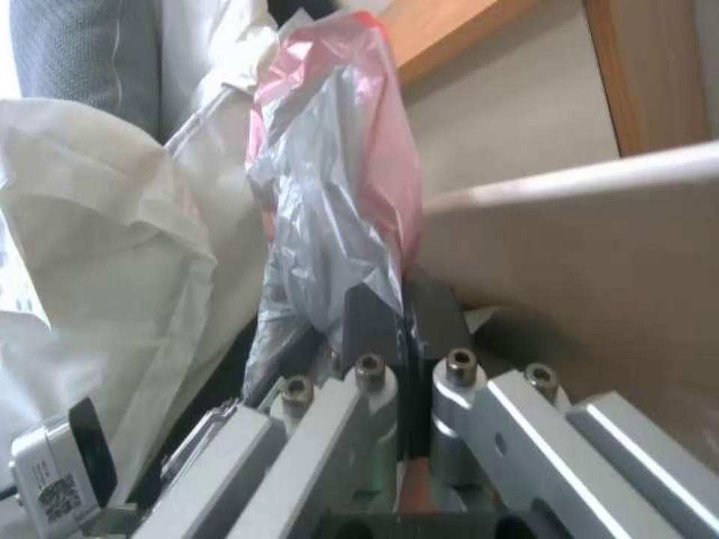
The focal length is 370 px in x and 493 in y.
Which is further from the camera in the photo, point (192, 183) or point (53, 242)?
point (192, 183)

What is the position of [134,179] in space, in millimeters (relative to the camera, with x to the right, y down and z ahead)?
(-240, -71, 382)

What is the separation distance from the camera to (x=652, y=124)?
0.281 metres

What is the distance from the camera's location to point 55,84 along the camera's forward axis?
0.499 metres

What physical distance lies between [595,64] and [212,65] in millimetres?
559

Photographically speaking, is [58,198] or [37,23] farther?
[37,23]

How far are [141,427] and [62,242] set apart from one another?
17.1 cm

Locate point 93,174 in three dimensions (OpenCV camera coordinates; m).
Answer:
(-0.259, -0.068, 0.349)

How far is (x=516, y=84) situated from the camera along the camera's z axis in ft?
0.904

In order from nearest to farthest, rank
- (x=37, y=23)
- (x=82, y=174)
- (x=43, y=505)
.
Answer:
1. (x=43, y=505)
2. (x=82, y=174)
3. (x=37, y=23)

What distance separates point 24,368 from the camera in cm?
35.1

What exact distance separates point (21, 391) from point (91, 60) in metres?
0.351

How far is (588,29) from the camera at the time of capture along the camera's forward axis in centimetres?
23.2

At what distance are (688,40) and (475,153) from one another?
0.309m

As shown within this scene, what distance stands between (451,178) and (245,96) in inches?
14.07

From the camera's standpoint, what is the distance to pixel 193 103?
60.6 cm

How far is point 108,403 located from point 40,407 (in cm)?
5.5

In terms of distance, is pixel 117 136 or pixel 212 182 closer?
pixel 117 136

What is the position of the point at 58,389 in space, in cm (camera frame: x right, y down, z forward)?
(-30.3, 9.1, 36.0)

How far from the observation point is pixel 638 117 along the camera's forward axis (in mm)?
252

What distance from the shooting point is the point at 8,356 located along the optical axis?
0.347m

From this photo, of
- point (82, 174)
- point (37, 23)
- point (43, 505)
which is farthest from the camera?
point (37, 23)

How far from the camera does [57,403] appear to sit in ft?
1.175
